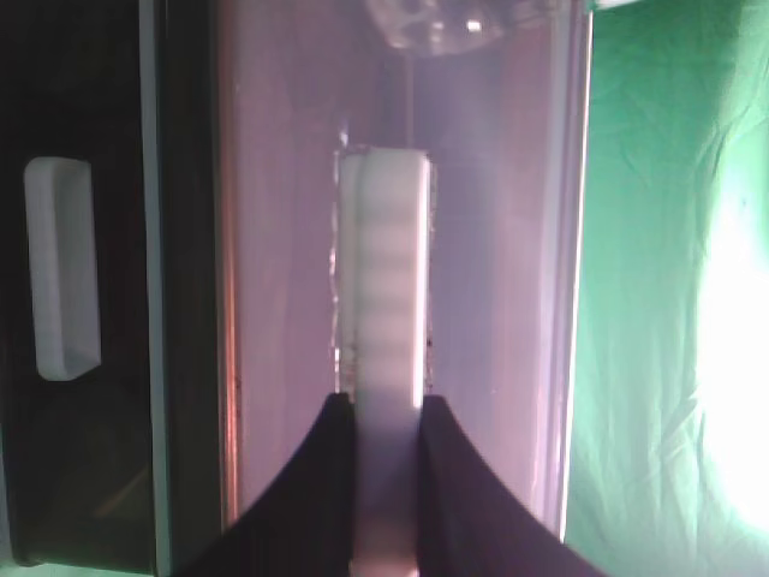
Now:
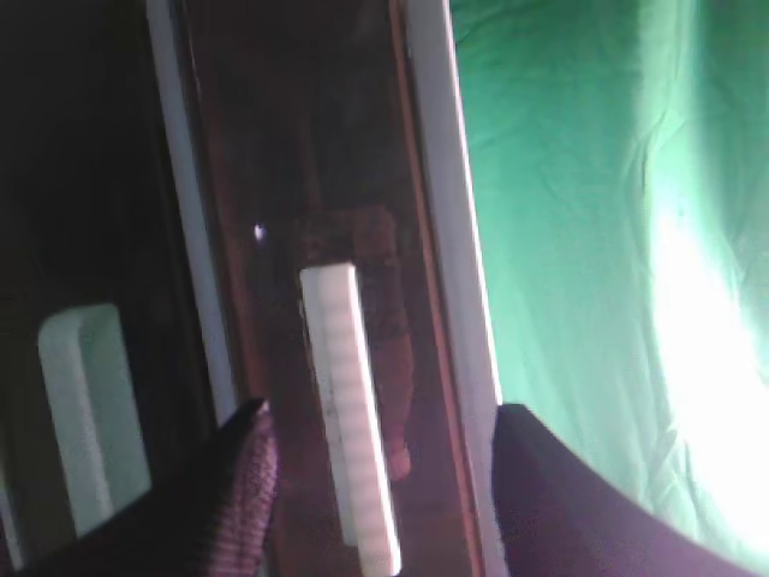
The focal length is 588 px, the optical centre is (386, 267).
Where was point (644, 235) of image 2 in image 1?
[706, 216]
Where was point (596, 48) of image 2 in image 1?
[696, 35]
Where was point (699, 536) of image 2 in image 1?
[698, 496]
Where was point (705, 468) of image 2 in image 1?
[717, 437]
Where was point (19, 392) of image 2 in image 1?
[185, 227]
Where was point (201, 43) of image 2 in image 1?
out of view
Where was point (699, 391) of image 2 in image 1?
[726, 368]
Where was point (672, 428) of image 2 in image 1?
[693, 397]
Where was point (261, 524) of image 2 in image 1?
on the gripper
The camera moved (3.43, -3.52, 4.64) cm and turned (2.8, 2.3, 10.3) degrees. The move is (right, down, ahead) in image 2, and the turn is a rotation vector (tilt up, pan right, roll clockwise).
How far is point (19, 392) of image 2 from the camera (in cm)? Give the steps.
Match in image 1: (185, 227)
Lens distortion: small
Without the rotation = (185, 227) rotated by (-2.8, -2.3, -10.3) degrees = (157, 294)
Disparity in x = 157 - 19 = 138 px
Pixels from centre = 157 - 386 = -229 px
Depth = (focal length * move right - pixels from centre * move ahead) / disparity = (588 * 3.43 - (-229) * 4.64) / 138 = (2016.84 - (-1062.56)) / 138 = 3079.4 / 138 = 22.3 cm
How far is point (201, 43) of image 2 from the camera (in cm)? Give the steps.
Match in image 1: out of view, so can't triangulate
Depth ≈ 21.8 cm
